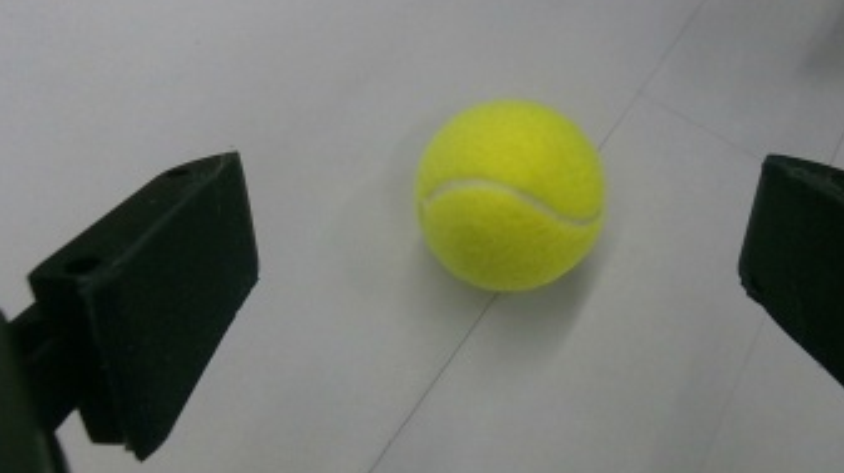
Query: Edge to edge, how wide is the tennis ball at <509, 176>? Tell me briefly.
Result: The tennis ball at <509, 176>: about 6.1cm.
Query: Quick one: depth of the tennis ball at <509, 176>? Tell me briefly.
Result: Maybe 16.2cm.
